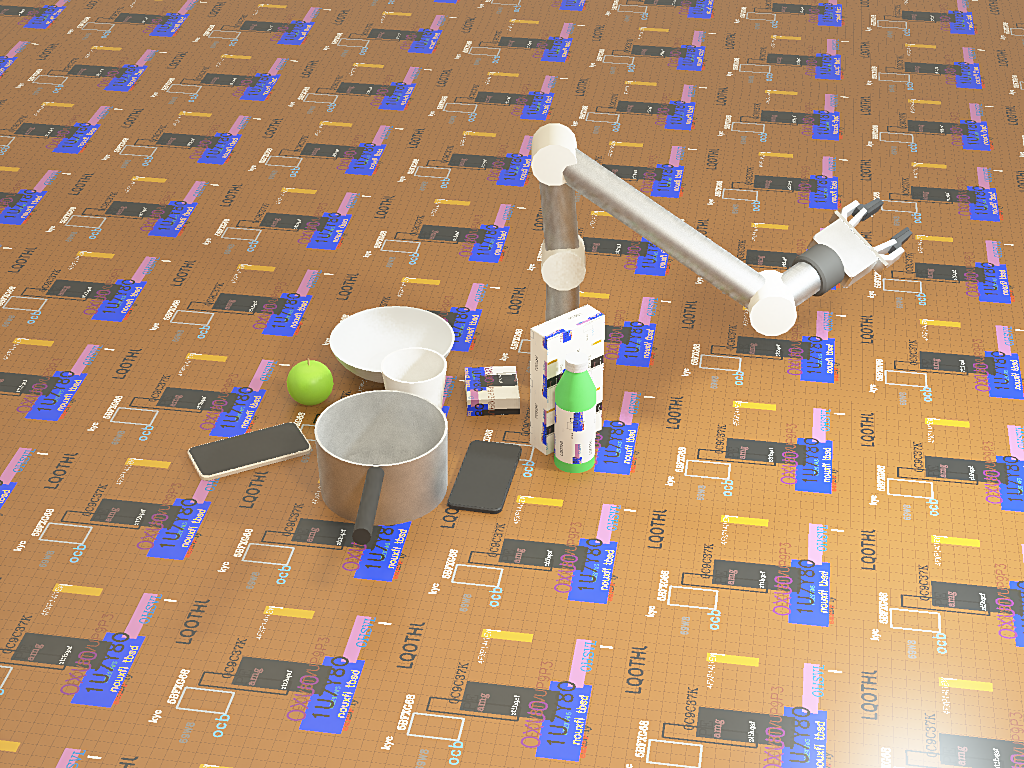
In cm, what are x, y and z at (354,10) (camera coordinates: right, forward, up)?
(-32.4, 372.8, 76.7)

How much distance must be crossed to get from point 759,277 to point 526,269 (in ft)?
1.983

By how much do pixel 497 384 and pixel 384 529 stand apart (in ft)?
1.059

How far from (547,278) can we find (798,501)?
449 mm

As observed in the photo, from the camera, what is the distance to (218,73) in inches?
136.44

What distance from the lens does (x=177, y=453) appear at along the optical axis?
243.2 centimetres

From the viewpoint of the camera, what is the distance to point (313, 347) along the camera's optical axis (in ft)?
8.702

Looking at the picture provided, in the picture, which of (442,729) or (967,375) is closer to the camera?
(442,729)

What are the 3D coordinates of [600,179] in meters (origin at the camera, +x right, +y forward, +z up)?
(0.115, 2.349, 0.265)

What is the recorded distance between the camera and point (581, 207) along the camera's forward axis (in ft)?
9.887

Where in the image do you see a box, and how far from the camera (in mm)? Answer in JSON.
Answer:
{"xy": [551, 367], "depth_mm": 2355}

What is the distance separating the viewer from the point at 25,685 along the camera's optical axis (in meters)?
2.057

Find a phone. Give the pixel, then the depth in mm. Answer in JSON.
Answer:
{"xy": [249, 451], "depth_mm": 2421}

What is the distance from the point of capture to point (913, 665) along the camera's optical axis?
2085mm

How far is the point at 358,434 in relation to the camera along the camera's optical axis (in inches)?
94.91

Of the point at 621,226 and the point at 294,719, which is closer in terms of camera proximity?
the point at 294,719

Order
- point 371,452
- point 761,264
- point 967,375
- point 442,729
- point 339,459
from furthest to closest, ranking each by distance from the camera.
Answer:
point 761,264, point 967,375, point 371,452, point 339,459, point 442,729

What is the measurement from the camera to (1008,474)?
7.848ft

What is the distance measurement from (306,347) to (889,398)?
0.840 metres
